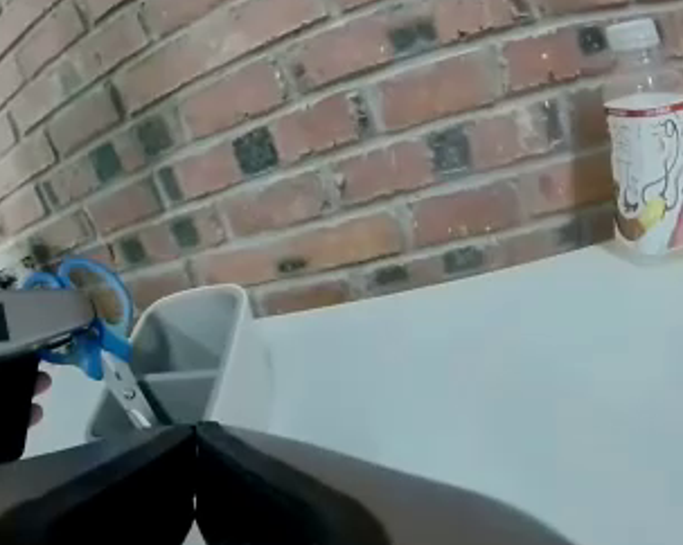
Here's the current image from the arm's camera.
Could you tell me how far apart the container at <203, 338> and the scissors at <113, 345> really are, in cm? Answer in a sentence.
Taking depth into account, the container at <203, 338> and the scissors at <113, 345> are 8.7 cm apart.
How far does the container at <203, 338> lie from the point of view of this shot, in cm? Answer in a sentence.
In camera coordinates, the container at <203, 338> has a depth of 24.7 cm.
How far is point <111, 262> located from point <395, 235>, in cm? Answer in a sentence.
The estimated distance from point <395, 235> to point <111, 262> is 34.8 cm.
Along the viewing direction, how far away is the scissors at <113, 345>, in cm? Answer in a sentence.
The camera's distance to the scissors at <113, 345> comes out to 16.4 cm.
At what distance from the camera does point <100, 104> appear, in cm? Answer in a sentence.
Looking through the camera, point <100, 104> is about 28.8 cm away.
Which is closer to where the photo was taken from, point <10, 233> or point <120, 1>? Answer in a sentence.
Of point <10, 233> and point <120, 1>, the lower depth value goes to point <120, 1>.
